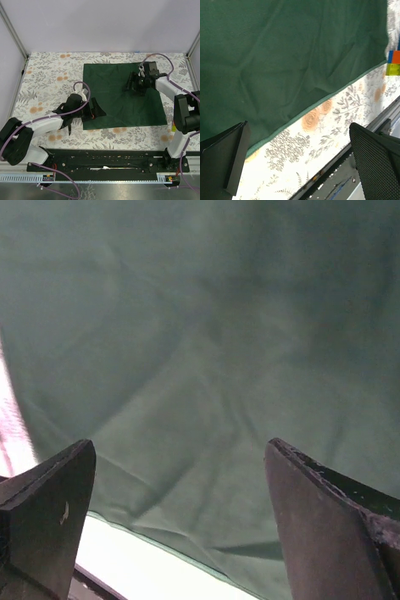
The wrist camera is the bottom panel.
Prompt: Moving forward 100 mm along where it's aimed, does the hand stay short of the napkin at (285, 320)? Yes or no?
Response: No.

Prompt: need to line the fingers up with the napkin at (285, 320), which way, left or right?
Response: Hmm, right.

